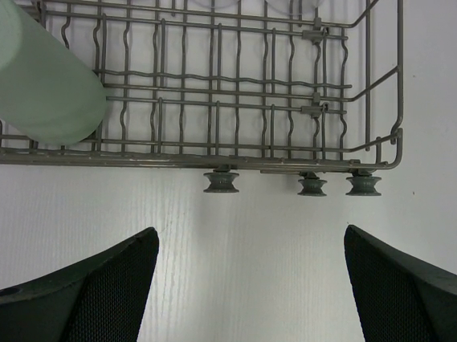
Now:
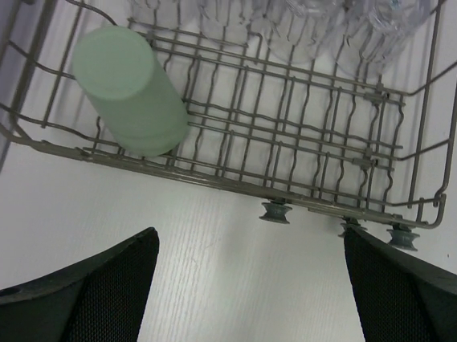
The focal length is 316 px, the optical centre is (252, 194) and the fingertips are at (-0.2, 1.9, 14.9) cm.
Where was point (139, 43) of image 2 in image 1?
out of view
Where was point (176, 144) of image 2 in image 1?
[97, 124]
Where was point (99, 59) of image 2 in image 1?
out of view
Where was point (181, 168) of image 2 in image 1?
[110, 151]
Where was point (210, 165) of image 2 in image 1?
[144, 142]
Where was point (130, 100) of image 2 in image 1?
[2, 74]
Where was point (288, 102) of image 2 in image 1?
[219, 55]
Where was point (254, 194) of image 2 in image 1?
[198, 166]
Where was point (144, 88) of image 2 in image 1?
[15, 58]
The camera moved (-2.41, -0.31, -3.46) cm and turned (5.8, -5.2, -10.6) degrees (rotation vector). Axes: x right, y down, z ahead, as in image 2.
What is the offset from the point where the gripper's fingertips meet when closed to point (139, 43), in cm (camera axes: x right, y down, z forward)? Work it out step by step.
Same point in image 1: out of view, so can't triangulate
Depth ≈ 23.7 cm
Right of the camera = (x - centre x) * depth / focal length = (139 - 252) * 23.7 / 316 = -8.5 cm
Down from the camera = (y - centre y) * depth / focal length = (43 - 194) * 23.7 / 316 = -11.3 cm
From the fingertips = (right, down, depth) - fingertips = (-8.5, -11.3, 23.7) - (-0.2, 1.9, 14.9) = (-8.3, -13.2, 8.8) cm
Would closing now pinch that exact spot? no
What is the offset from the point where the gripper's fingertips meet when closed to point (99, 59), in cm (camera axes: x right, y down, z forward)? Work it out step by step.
Same point in image 1: out of view, so can't triangulate
Depth ≈ 23.3 cm
Right of the camera = (x - centre x) * depth / focal length = (99 - 252) * 23.3 / 316 = -11.3 cm
Down from the camera = (y - centre y) * depth / focal length = (59 - 194) * 23.3 / 316 = -10.0 cm
From the fingertips = (right, down, depth) - fingertips = (-11.3, -10.0, 23.3) - (-0.2, 1.9, 14.9) = (-11.1, -11.9, 8.4) cm
Would closing now pinch that exact spot? no
